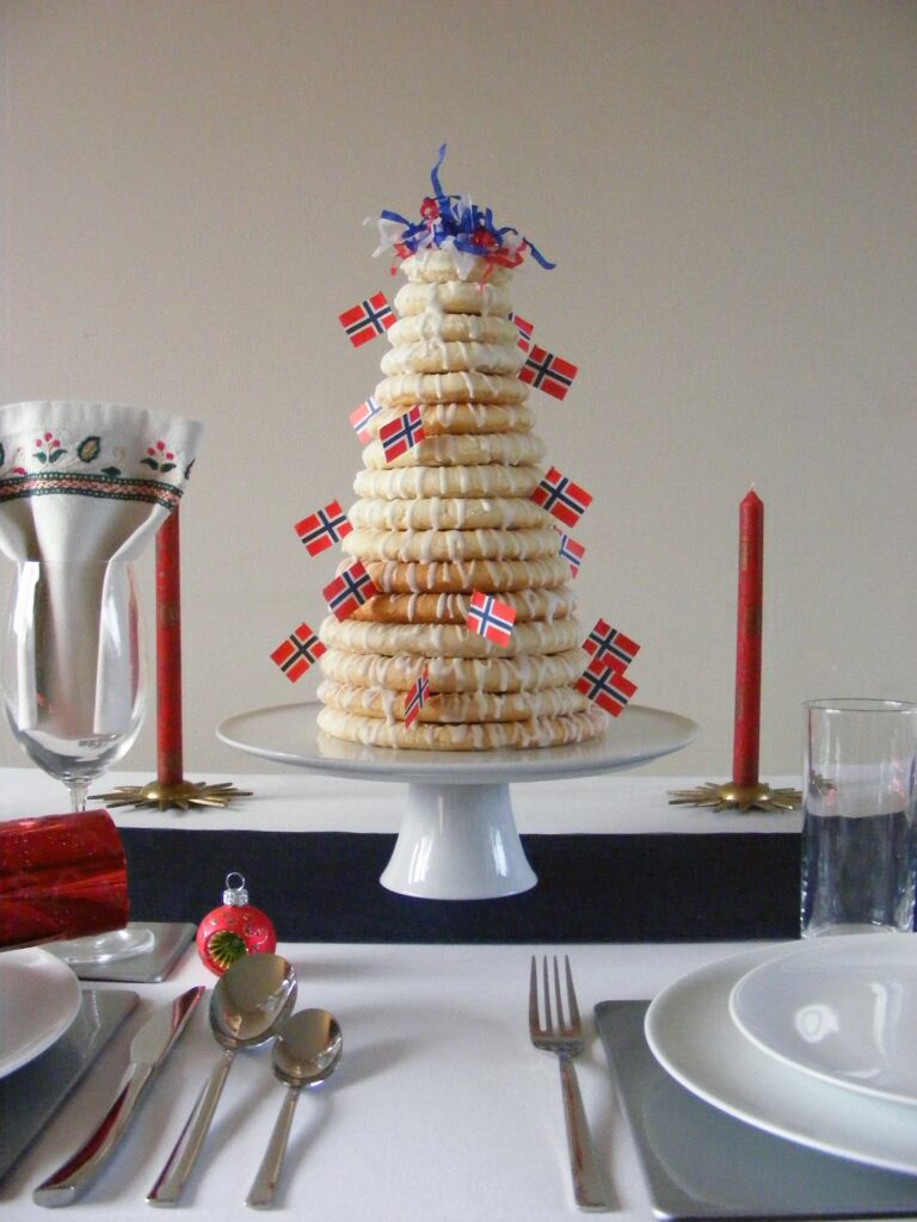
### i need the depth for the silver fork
~0.803 meters

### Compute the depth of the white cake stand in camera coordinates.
~1.106 meters

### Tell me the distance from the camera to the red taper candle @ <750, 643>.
~1.285 meters

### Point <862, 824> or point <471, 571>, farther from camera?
point <471, 571>

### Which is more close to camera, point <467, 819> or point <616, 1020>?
point <616, 1020>

